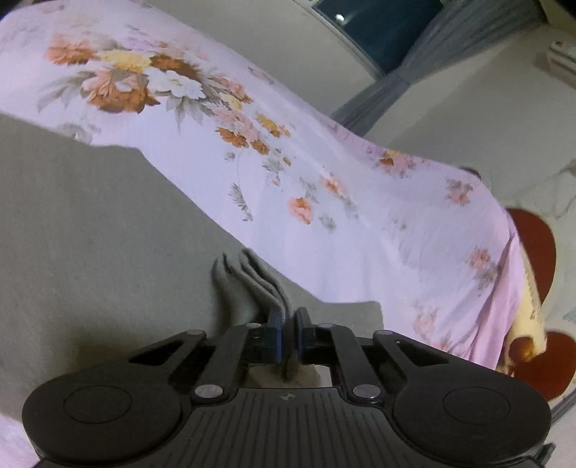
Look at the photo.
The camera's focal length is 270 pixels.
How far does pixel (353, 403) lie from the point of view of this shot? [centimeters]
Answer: approximately 5.9 centimeters
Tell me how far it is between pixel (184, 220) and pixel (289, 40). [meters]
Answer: approximately 1.750 meters
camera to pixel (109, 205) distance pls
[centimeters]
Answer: approximately 19.7 centimeters
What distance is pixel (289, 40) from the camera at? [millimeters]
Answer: approximately 1373 millimeters
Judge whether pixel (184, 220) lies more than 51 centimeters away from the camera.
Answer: no
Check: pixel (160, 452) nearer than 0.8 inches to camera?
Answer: no
